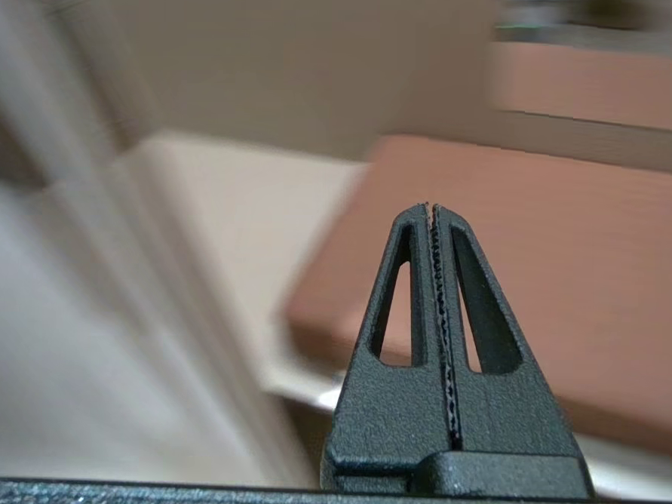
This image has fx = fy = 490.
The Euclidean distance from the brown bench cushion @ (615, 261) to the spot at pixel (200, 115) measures 90 centimetres.
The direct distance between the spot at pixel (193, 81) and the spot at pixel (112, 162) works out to 82 centimetres.
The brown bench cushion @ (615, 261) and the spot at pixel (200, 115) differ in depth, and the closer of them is the brown bench cushion @ (615, 261).
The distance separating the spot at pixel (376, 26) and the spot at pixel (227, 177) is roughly 43 centimetres.
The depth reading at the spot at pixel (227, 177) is 101 centimetres.
